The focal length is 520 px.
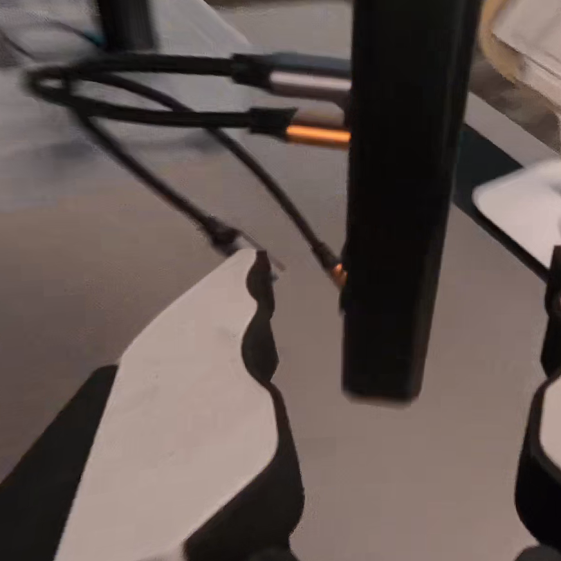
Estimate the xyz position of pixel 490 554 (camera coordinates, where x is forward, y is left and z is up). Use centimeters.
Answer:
(25.6, -11.3, -14.6)

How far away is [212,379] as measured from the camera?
9.2cm

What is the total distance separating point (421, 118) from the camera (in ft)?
0.316

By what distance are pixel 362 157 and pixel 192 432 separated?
0.197ft

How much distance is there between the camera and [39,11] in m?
0.527

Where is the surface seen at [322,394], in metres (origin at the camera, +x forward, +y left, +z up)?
(0.324, -0.031, -0.070)

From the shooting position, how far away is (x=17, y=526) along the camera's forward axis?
2.96 inches

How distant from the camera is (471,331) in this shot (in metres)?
0.355

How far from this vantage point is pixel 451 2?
8.4 cm

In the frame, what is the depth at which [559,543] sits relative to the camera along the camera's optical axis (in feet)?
0.209

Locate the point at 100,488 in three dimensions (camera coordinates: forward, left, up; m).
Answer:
(0.077, 0.022, -0.027)

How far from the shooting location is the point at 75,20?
54.1cm

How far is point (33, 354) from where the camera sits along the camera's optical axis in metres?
0.346
